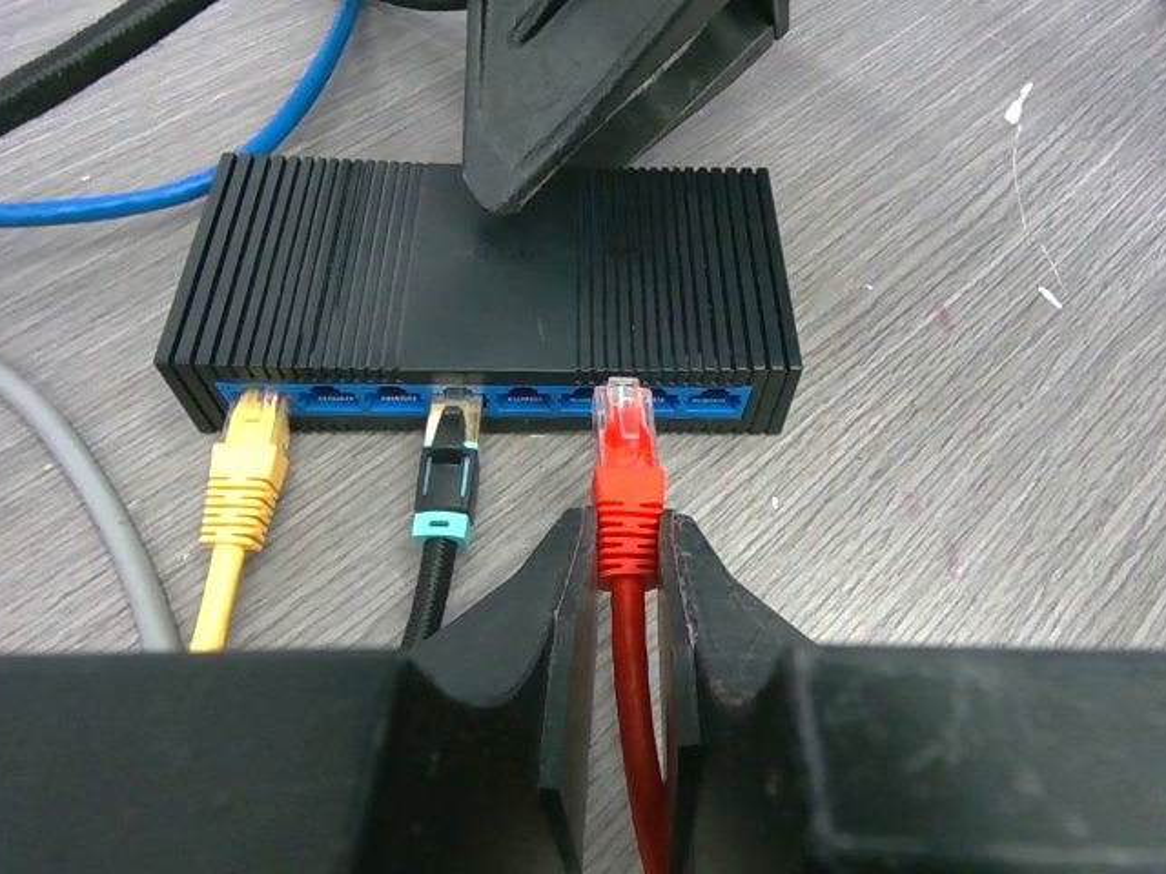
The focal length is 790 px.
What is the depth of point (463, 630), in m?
0.090
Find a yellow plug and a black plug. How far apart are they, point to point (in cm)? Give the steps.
Yellow plug: at (248, 477), depth: about 16.4 cm
Black plug: at (447, 477), depth: about 16.7 cm
Gap across the image: about 4.1 cm
Depth gap = 16.7 - 16.4 = 0.3 cm
Straight-line distance = sqrt(gap across the image^2 + depth gap^2) = sqrt(4.1^2 + 0.3^2) = 4.1 cm
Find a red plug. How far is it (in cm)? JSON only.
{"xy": [627, 454], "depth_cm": 14.7}
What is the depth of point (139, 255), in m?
0.212
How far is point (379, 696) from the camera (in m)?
0.036
